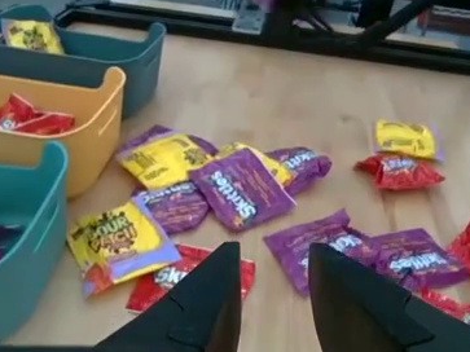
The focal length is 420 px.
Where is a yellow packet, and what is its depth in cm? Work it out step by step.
Position in the image: (409, 139)
Edge pixels: (375, 136), (435, 143)
Size in the image = √((435 − 375)² + (143 − 136)²) = 60 px
Real size ≈ 7.6 cm
Distance from the camera = focal length × real size ÷ size in the image = 420 × 7.6 ÷ 60 = 53.2 cm
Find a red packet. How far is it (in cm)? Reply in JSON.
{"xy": [156, 282], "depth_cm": 31.6}
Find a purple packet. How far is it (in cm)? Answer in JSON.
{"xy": [245, 194], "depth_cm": 39.8}
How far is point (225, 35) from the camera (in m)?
0.73
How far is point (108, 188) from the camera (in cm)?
40.1
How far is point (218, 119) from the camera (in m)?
0.52
